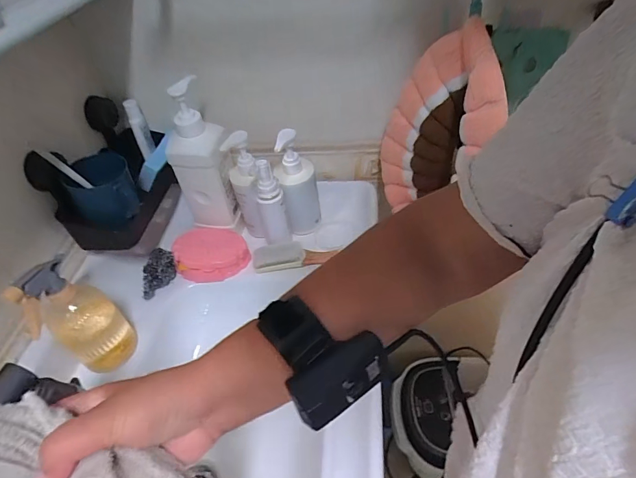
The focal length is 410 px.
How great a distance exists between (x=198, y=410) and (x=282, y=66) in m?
0.518

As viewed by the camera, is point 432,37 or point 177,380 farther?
point 432,37

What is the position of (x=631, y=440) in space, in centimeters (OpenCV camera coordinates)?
(11.4, 7.3, 14.7)

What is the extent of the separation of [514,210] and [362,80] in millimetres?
489

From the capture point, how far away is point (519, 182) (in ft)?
0.757

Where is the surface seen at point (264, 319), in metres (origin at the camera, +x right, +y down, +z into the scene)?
(-0.041, 0.061, 0.307)

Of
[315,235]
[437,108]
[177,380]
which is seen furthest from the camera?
[315,235]

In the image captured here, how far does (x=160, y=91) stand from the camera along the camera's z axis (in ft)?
2.336

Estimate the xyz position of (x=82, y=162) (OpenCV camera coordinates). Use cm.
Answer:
(-33.4, -10.8, 57.6)

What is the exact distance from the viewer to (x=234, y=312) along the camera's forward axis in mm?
727

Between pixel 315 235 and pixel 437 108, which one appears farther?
pixel 315 235

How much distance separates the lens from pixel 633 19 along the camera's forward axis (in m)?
0.189

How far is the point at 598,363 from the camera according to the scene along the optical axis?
0.154 meters

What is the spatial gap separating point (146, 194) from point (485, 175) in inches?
22.42

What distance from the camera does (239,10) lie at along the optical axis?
581 millimetres

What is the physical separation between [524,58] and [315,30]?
30.1cm

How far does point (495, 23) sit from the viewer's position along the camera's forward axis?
510mm

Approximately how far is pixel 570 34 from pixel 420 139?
0.787 ft

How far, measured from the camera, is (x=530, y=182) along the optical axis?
226 millimetres

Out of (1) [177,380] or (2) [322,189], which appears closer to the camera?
(1) [177,380]

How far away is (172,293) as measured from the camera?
0.689m

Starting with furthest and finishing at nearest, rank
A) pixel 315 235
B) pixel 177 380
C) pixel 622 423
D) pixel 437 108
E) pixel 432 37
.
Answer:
pixel 315 235 > pixel 432 37 > pixel 437 108 > pixel 177 380 > pixel 622 423

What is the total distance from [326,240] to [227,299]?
0.210 m
